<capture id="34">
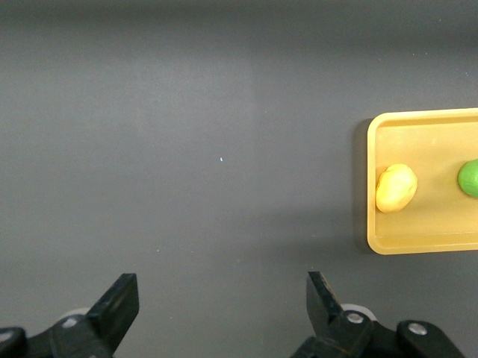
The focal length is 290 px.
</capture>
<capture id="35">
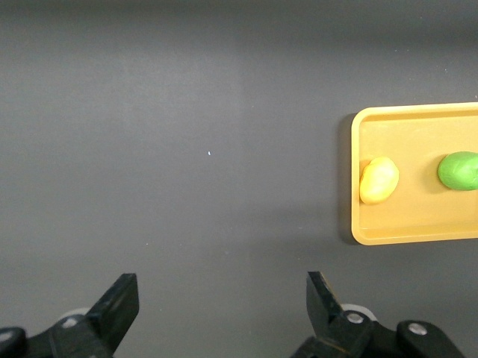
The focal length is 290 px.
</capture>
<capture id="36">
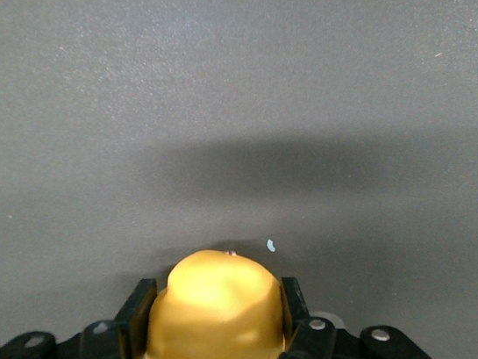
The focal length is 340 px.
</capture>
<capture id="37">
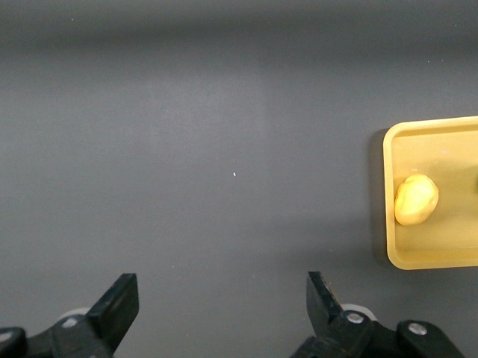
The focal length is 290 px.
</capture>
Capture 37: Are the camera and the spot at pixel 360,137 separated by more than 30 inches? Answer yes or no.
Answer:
No.
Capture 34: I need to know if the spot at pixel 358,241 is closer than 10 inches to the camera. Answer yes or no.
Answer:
No.
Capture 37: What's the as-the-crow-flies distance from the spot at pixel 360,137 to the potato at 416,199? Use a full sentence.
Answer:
The distance of the spot at pixel 360,137 from the potato at 416,199 is about 5.6 inches.
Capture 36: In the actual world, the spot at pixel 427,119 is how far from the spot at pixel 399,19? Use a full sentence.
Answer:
The distance of the spot at pixel 427,119 from the spot at pixel 399,19 is about 1.9 inches.
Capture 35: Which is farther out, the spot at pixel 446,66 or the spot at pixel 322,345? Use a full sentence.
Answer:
Of the spot at pixel 446,66 and the spot at pixel 322,345, the one farther from the camera is the spot at pixel 446,66.
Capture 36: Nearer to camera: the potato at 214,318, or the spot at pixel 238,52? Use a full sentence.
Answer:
When the potato at 214,318 and the spot at pixel 238,52 are compared by distance to the camera, the closer is the potato at 214,318.
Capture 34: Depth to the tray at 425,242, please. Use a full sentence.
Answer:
Along the camera's viewing axis, the tray at 425,242 is 21.9 inches out.
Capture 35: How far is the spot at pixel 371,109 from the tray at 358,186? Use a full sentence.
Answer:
Taking depth into account, the spot at pixel 371,109 and the tray at 358,186 are 5.7 inches apart.
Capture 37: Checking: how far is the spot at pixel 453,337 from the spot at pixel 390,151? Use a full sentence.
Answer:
distance from the spot at pixel 453,337 to the spot at pixel 390,151 is roughly 15.2 inches
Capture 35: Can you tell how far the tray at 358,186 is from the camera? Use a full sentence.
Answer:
The tray at 358,186 has a depth from the camera of 21.5 inches.
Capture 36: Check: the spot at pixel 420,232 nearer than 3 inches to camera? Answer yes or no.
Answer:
No.
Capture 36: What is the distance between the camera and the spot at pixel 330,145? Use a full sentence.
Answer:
The range from the camera to the spot at pixel 330,145 is 6.4 inches.
